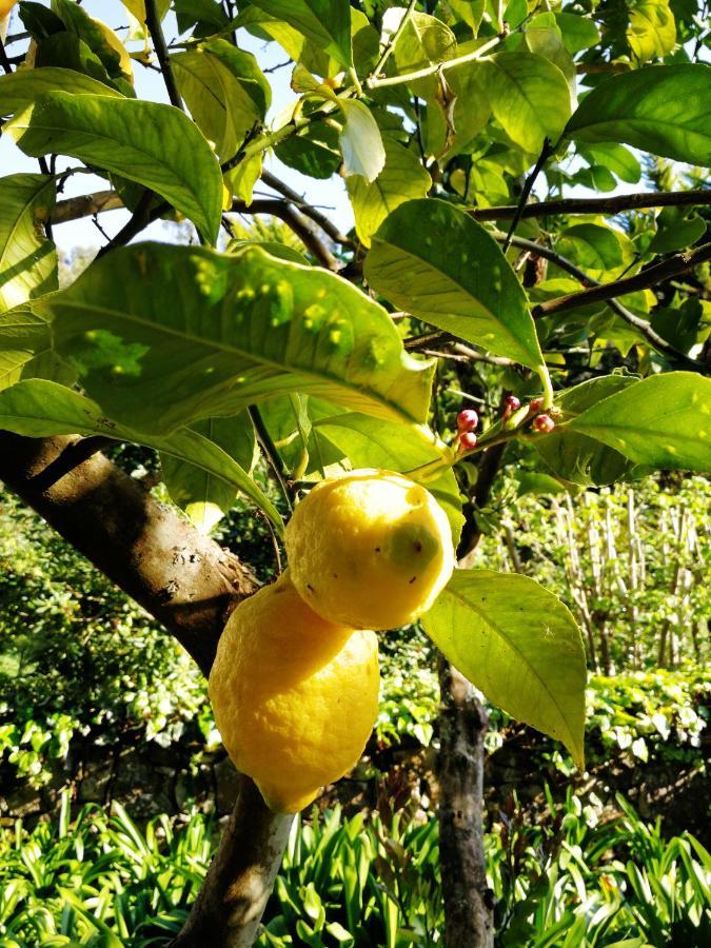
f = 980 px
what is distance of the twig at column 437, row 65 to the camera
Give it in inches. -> 20.8in, roughly.
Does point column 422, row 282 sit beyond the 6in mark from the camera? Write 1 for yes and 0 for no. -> 1
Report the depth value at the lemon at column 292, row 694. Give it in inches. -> Somewhere near 15.3in.
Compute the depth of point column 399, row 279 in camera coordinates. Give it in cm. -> 36.9cm from the camera.
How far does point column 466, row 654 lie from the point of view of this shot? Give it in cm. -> I'd say 43.4cm.
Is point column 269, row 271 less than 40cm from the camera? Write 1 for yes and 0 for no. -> 1
